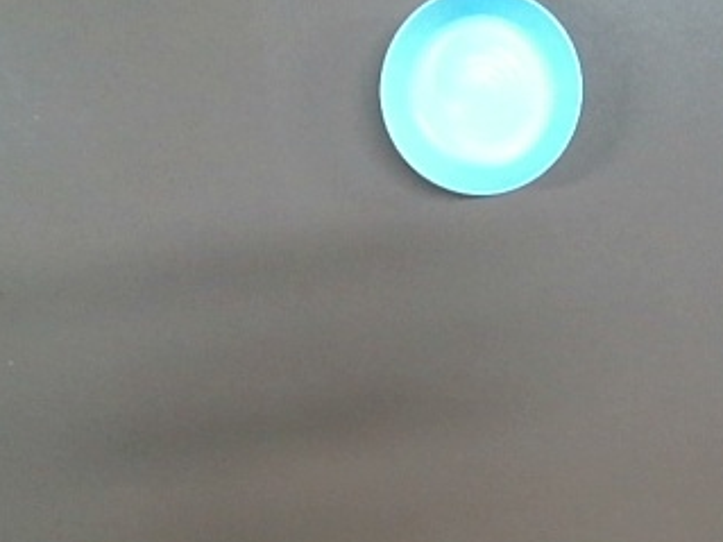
The surface at (440, 366) lies at a distance from the surface at (597, 343) of about 11cm.
From the viewpoint of this photo, the surface at (440, 366) is 60cm away.
Looking through the camera, the surface at (125, 445) is about 64cm away.
Between the surface at (125, 445) and the surface at (511, 520), the distance is 28cm.
